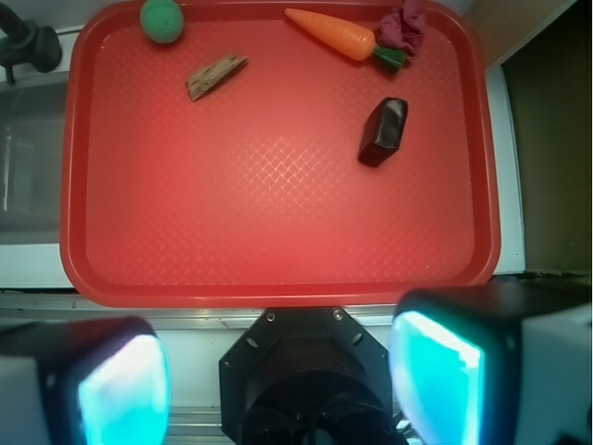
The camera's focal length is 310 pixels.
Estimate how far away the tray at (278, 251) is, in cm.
28.5
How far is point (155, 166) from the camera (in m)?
0.280
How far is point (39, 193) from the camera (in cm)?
27.8
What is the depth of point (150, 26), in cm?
25.4
